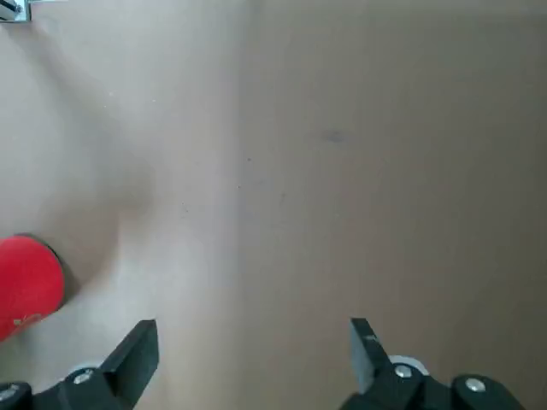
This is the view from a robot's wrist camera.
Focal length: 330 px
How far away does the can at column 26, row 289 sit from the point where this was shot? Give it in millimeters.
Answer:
595 millimeters
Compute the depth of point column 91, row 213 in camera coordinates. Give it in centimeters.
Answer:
66.6 centimeters
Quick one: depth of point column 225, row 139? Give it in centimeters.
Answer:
62.6 centimeters
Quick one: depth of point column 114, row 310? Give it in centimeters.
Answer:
68.6 centimeters
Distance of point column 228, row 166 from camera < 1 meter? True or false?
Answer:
True
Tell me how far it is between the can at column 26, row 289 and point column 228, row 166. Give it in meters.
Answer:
0.428 meters
